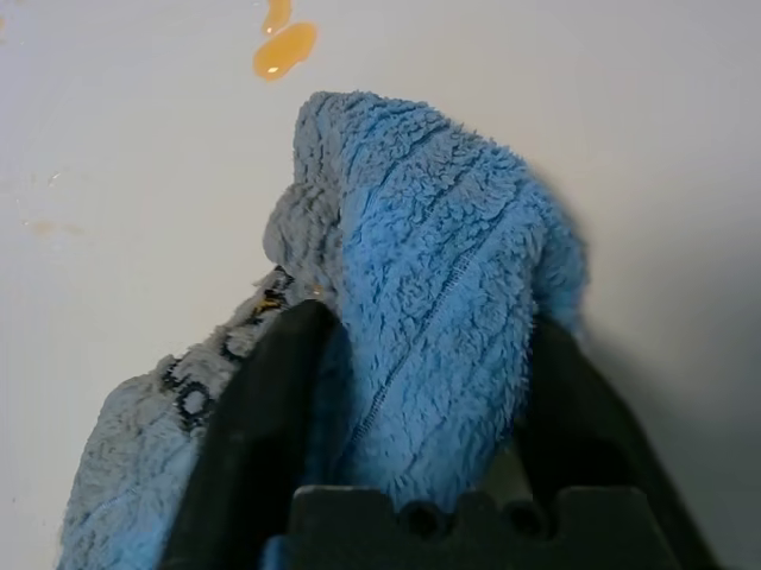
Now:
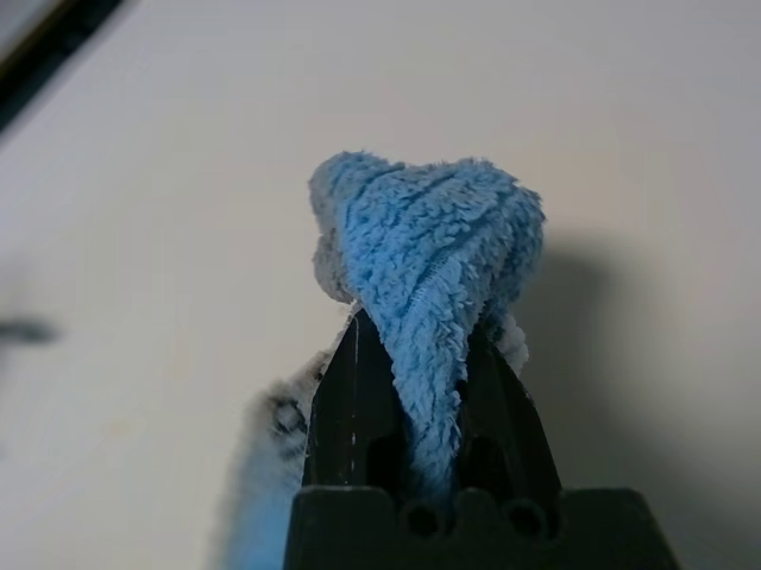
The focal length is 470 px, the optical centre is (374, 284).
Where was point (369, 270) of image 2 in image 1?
moved
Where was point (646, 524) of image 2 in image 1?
on the gripper
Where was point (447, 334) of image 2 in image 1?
moved
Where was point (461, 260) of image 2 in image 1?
moved
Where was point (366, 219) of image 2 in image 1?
moved
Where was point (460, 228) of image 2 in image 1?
moved
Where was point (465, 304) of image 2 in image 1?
moved
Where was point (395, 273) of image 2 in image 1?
moved
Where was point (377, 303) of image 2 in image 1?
moved
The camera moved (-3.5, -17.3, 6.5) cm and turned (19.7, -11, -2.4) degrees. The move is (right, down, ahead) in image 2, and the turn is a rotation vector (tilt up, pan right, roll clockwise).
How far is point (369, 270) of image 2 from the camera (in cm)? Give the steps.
Same point in image 1: it moved, so can't triangulate
Depth ≈ 9.9 cm
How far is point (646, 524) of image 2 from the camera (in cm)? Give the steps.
Same point in image 1: it moves with the camera, so can't triangulate
Depth ≈ 6.1 cm
